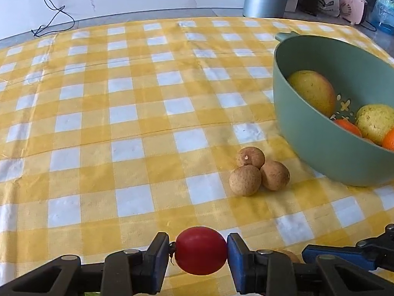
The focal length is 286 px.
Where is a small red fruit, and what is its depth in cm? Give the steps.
Position in the image: (201, 249)
Edge pixels: (200, 225), (200, 275)
Size in the image = 275 - 225 = 50 px
Actual size: about 2.6 cm
Distance from the camera = focal length * actual size / size in the image = 286 * 2.6 / 50 = 14.9 cm
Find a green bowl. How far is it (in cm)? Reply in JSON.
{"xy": [348, 166], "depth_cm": 22.0}
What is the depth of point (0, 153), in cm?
25.4
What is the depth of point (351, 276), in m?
0.082
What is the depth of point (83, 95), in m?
0.318
